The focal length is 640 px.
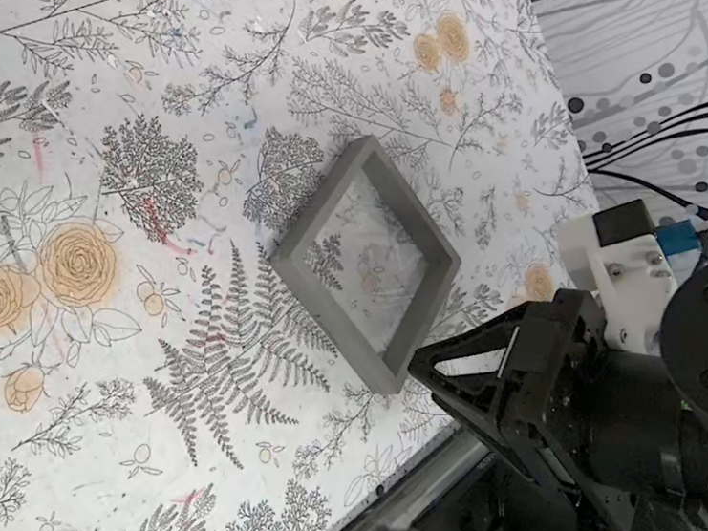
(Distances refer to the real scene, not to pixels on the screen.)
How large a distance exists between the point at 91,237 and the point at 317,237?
14.9 cm

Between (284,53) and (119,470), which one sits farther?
(284,53)

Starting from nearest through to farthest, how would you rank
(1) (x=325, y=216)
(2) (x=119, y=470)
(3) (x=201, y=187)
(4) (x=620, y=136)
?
(2) (x=119, y=470)
(3) (x=201, y=187)
(1) (x=325, y=216)
(4) (x=620, y=136)

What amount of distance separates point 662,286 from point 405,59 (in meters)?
0.222

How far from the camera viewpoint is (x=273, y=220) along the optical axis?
379 mm

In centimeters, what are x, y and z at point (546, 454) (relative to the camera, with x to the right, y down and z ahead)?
(8.7, 8.2, 34.4)

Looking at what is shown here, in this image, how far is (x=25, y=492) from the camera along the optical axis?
263mm

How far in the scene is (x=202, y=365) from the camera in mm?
334

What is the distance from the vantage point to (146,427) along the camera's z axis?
308 mm

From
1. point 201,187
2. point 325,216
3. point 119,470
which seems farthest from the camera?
point 325,216

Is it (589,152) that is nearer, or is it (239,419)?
(239,419)

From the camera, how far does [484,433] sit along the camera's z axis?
38.1 centimetres

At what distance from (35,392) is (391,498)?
23.3cm

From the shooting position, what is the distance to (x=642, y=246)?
39.7cm

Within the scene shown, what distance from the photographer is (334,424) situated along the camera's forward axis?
1.305 ft

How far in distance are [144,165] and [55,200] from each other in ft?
0.171

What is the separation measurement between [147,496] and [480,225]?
325mm

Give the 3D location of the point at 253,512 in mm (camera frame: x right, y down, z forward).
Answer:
(-56, 121, 349)

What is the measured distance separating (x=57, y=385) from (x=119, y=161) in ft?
0.350

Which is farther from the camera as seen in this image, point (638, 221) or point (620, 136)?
point (620, 136)

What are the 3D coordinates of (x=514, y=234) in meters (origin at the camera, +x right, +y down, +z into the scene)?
(0.124, -0.027, 0.562)

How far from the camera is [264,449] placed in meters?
0.358

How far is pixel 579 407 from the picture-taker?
34.5 centimetres
